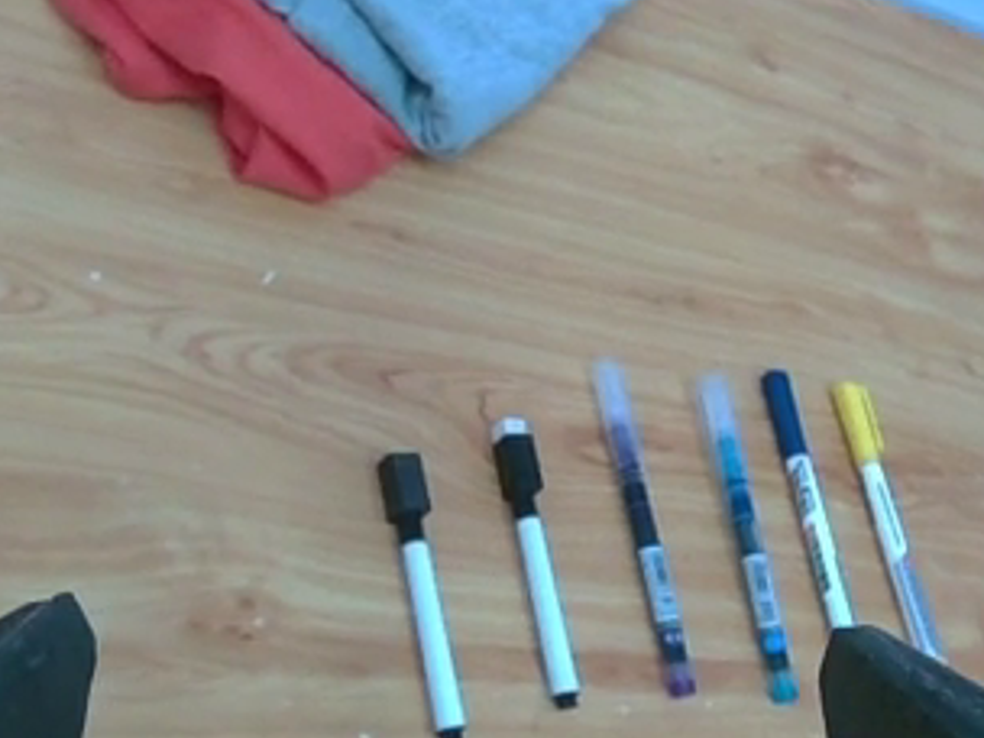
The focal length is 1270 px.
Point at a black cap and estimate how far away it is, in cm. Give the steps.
Position in the image: (406, 496)
Opposite edges: (397, 453), (413, 539)
Size in pixels = sqrt((413 - 397)^2 + (539 - 453)^2) = 87 px
Physical size: about 3.1 cm
Depth = focal length * physical size / size in pixels = 1270 * 3.1 / 87 = 45.3 cm
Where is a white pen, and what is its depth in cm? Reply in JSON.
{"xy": [519, 474], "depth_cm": 47.2}
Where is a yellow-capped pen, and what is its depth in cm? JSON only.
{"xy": [849, 399], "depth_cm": 58.1}
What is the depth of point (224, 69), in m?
0.464
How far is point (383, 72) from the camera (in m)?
0.500
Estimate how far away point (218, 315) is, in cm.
45.5
